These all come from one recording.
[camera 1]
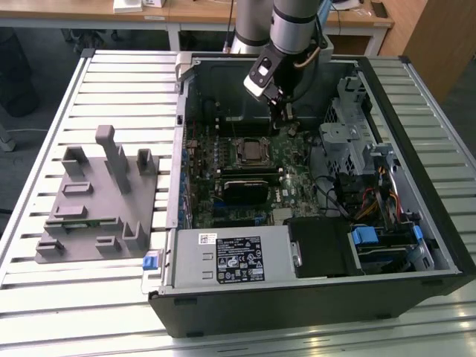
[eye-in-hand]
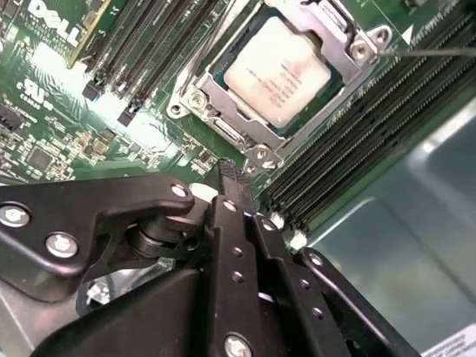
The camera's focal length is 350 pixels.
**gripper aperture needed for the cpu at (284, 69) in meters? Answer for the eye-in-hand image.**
I'd put it at 0.043 meters.

